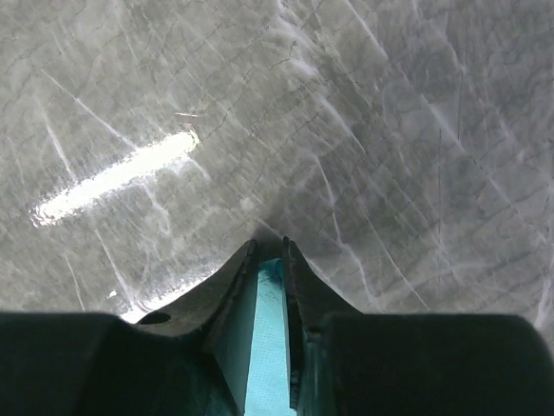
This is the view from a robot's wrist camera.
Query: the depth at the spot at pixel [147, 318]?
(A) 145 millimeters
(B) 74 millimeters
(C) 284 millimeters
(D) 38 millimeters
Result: B
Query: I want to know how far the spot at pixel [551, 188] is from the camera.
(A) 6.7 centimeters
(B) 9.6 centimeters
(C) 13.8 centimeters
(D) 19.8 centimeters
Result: C
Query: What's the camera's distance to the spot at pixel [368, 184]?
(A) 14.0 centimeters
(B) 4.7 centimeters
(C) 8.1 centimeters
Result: A
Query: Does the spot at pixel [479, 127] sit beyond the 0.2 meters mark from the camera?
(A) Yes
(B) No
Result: B
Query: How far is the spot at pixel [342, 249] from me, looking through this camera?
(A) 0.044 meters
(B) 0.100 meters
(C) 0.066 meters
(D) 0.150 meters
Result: D
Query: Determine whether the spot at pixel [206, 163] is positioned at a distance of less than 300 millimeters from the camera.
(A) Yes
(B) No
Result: A
